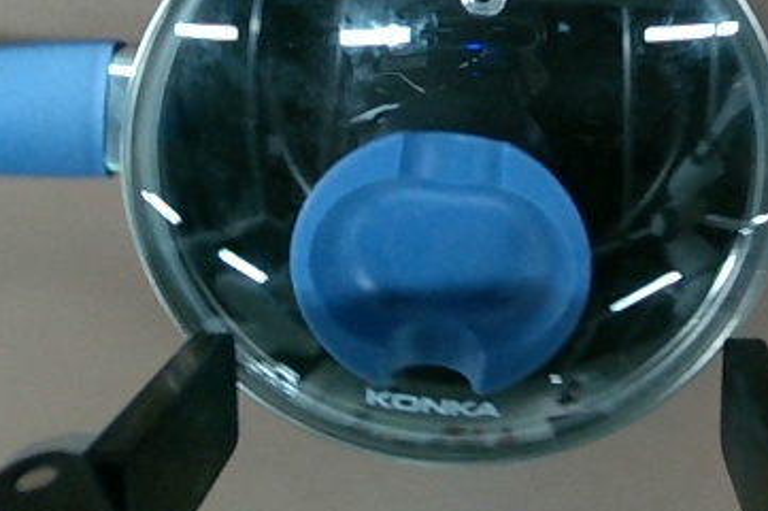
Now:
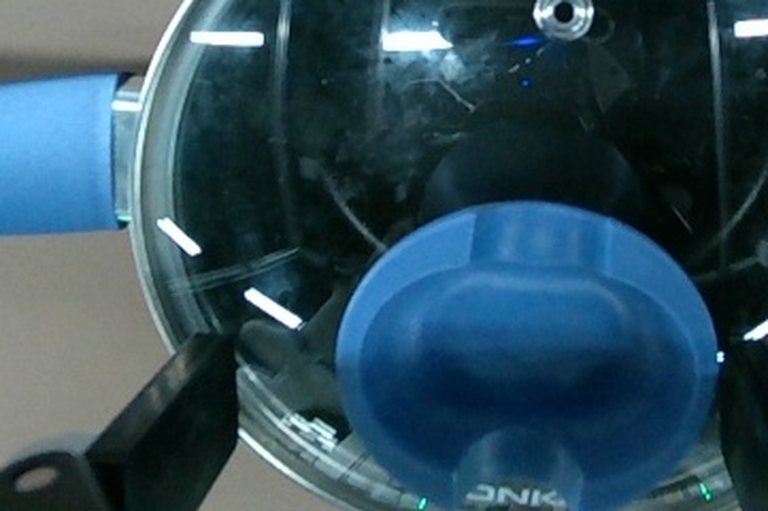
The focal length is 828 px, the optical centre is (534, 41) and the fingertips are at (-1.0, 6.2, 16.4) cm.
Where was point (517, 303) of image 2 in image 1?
[436, 214]
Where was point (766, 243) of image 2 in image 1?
[659, 216]
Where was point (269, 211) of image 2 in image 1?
[240, 182]
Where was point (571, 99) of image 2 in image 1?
[503, 89]
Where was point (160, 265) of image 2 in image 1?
[149, 229]
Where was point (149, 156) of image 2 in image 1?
[138, 123]
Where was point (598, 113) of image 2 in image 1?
[525, 100]
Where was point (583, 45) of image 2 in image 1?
[515, 48]
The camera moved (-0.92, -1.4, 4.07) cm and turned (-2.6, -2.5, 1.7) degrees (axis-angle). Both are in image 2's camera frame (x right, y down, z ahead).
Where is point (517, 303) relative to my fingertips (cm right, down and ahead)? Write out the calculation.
Match in image 1: (436, 214)
Lens distortion: small
Corrected for the turn = (436, 214) rotated by (2.6, 2.5, -1.7) degrees = (478, 177)
Shift in y = 177 - 303 = -126 px
Pixels from centre = 177 - 41 = 136 px
Depth = (focal length * move down - pixels from centre * move ahead) / shift = (828 * (-1.4) - 136 * 4.07) / (-126) = (-1159.2 - 553.52) / (-126) = -1712.72 / (-126) = 13.6 cm
Right of the camera = (x - centre x) * depth / focal length = (517 - 534) * 13.6 / 828 = -0.3 cm
Down from the camera = (y - centre y) * depth / focal length = (303 - 41) * 13.6 / 828 = 4.3 cm
Offset = (right, down, depth) - fingertips = (-0.3, 4.3, 13.6) - (-1.0, 6.2, 16.4) = (0.7, -1.9, -2.8) cm
Would closing now pinch that exact spot? no
